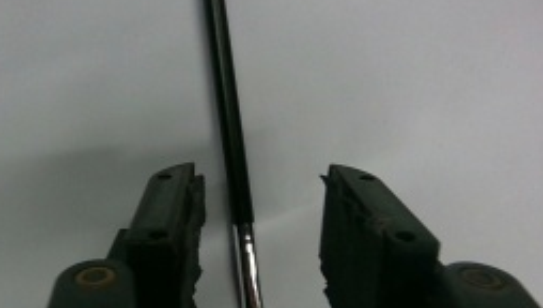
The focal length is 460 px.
need distance point [351, 127] to point [157, 161]
(Unit: cm) Reply in plain English.
Answer:
roughly 5.5 cm
What's the camera depth reading for point [276, 93], in cm? Reply in plain English.
Answer:
Depth: 12.9 cm.
How far away does point [351, 127] sit from the point where this was shot, in cm? Reply in plain English.
Answer:
I'd estimate 13.5 cm.
nearer the camera? point [84, 80] or point [520, 24]
Reply in plain English.
Answer:
Point [84, 80], I think.
Estimate the distance between the camera and point [157, 161]. (Unit: cm) Reply in plain English.
Answer:
I'd estimate 11.9 cm.
From the camera's point of view, is point [379, 289] more than 4 cm away?
Answer:
yes
